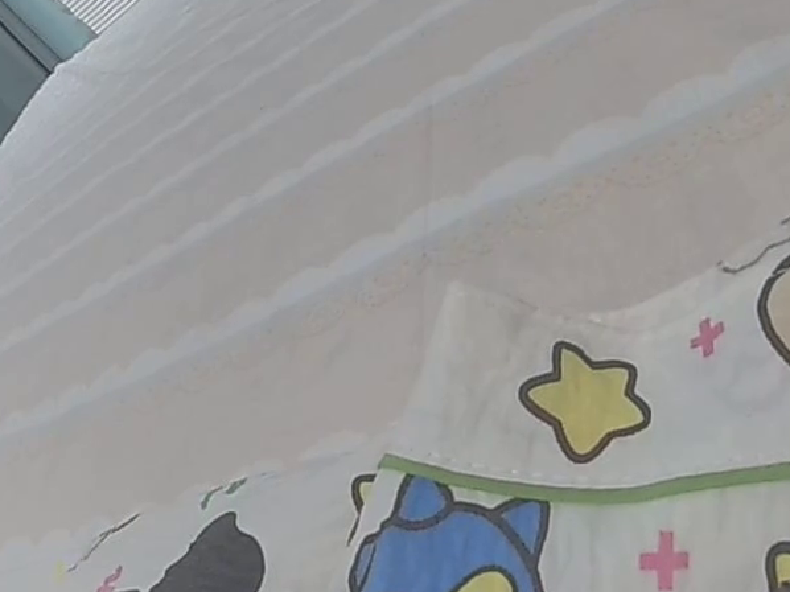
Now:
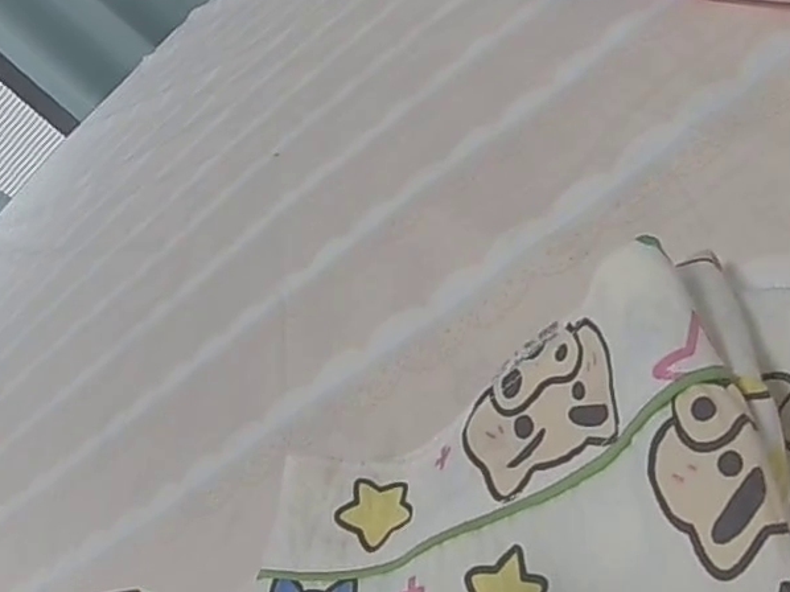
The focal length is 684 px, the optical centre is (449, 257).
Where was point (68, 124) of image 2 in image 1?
out of view
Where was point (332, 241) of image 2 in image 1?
[502, 48]
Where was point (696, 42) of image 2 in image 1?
out of view
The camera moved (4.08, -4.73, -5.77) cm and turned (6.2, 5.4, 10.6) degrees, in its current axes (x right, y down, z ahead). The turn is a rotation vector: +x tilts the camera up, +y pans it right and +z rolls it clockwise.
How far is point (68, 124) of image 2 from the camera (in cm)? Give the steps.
Match in image 1: out of view, so can't triangulate
Depth ≈ 154.9 cm
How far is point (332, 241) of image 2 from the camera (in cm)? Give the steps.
Match in image 1: (502, 48)
Lens distortion: small
Without the rotation = (502, 48) rotated by (-6.2, -5.4, -10.6) degrees = (406, 126)
Disparity in y = 126 - 241 = -115 px
Pixels from centre = 126 - 257 = -131 px
Depth = (focal length × move down - pixels from centre × move ahead) / disparity = (684 × (-4.73) - (-131) × (-5.77)) / (-115) = (-3235.32 - 755.87) / (-115) = -3991.19 / (-115) = 34.7 cm
